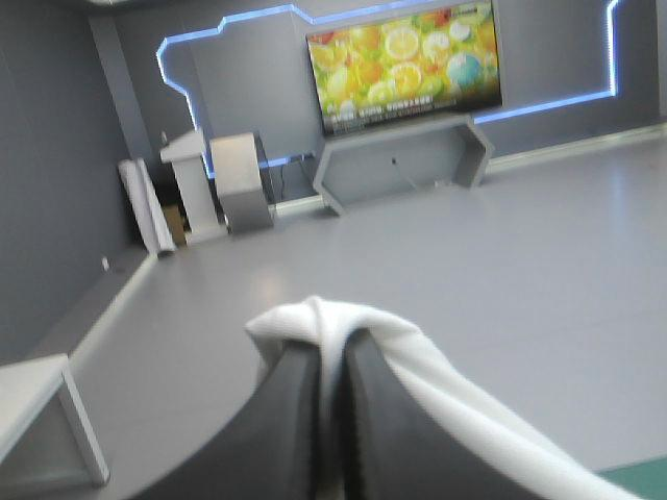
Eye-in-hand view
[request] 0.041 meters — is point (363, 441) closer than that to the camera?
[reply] No.
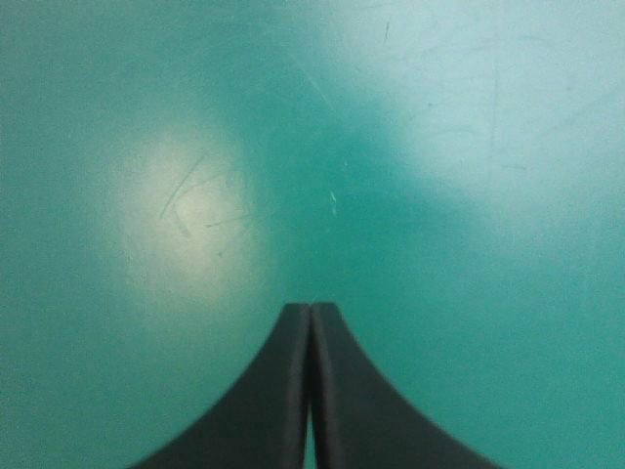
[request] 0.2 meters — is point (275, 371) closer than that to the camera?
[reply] Yes.
